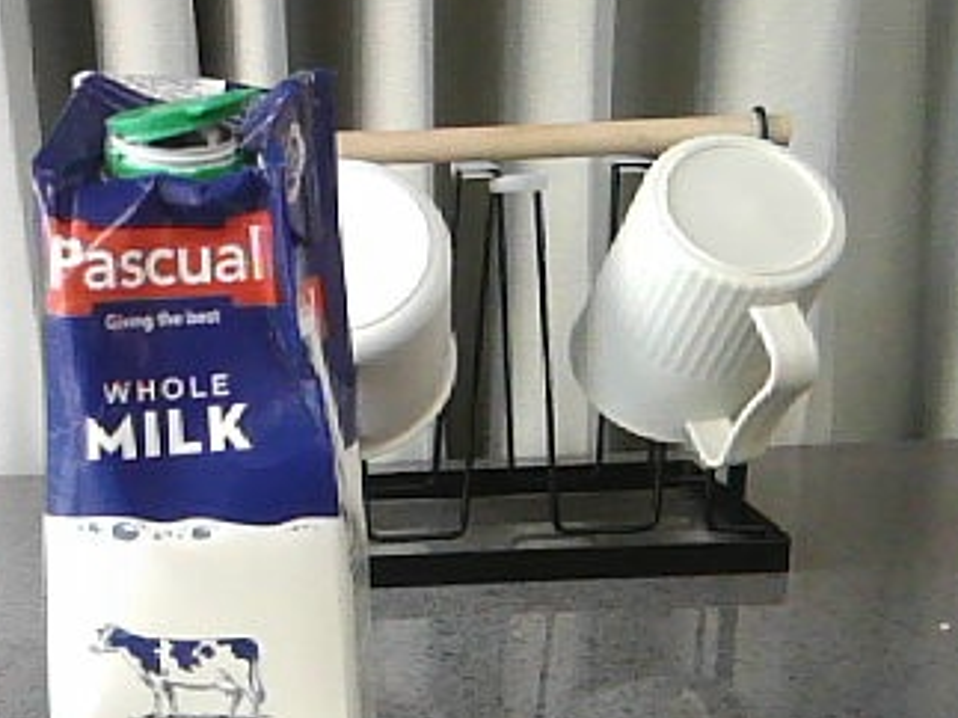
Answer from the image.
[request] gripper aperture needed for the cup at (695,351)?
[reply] 0.083 m
